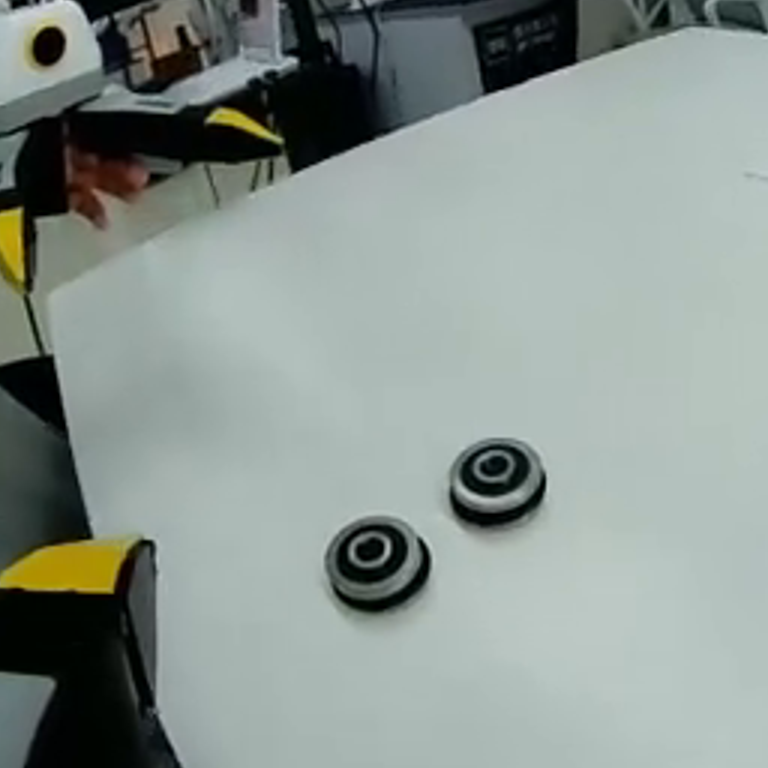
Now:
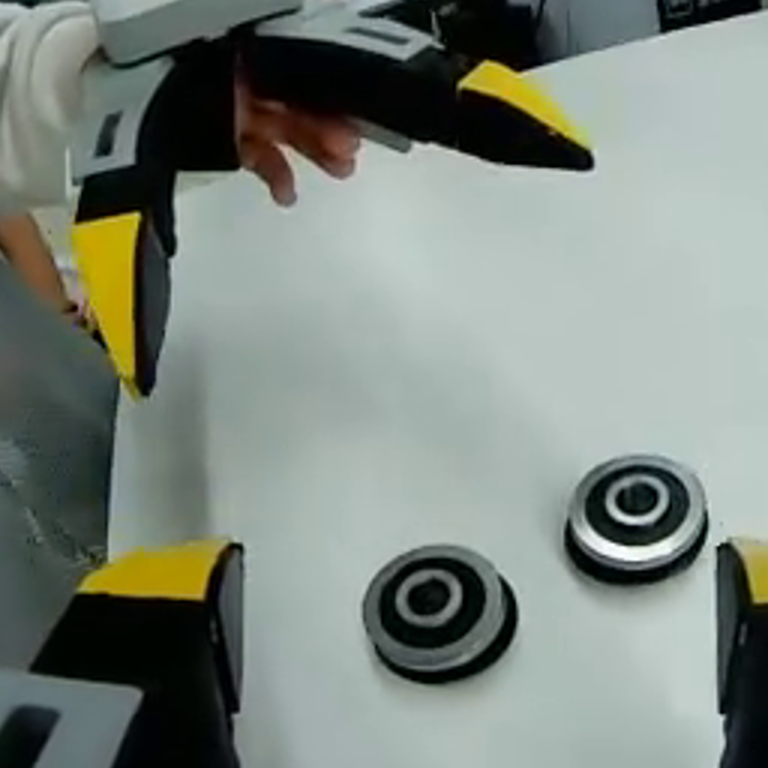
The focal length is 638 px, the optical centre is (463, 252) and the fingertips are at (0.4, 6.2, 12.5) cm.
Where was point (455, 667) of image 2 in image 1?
[392, 594]
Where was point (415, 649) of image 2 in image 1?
[363, 584]
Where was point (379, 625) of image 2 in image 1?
[337, 571]
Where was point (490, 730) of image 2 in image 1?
[423, 640]
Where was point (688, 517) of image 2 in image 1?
[530, 474]
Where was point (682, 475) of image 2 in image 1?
[522, 448]
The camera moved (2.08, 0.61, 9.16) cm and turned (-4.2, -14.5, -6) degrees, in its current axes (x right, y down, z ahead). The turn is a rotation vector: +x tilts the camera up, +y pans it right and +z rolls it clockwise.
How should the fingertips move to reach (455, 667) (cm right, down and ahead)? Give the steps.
In image 1: (392, 594)
Lens distortion: too large to triangulate
Depth by eye ≈ 14.2 cm
Right of the camera ≈ -0.2 cm
Down from the camera ≈ 10.9 cm
From the fingertips = (right, down, depth) - fingertips = (-0.2, 10.9, 14.2) - (0.4, 6.2, 12.5) = (-0.6, 4.7, 1.7) cm
Would the fingertips close on that exact spot? no
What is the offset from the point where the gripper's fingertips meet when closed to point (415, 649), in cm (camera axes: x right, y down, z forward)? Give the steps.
In image 1: (363, 584)
Lens distortion: too large to triangulate
Depth by eye ≈ 14.6 cm
Right of the camera ≈ -1.3 cm
Down from the camera ≈ 10.6 cm
From the fingertips = (right, down, depth) - fingertips = (-1.3, 10.6, 14.6) - (0.4, 6.2, 12.5) = (-1.7, 4.4, 2.1) cm
Would the fingertips close on that exact spot? no
